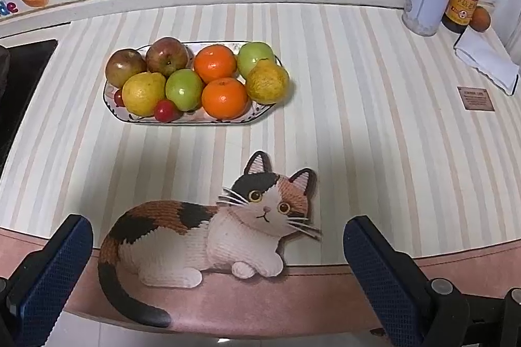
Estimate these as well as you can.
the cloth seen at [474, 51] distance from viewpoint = 45.9 centimeters
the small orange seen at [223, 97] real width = 6.0 centimeters
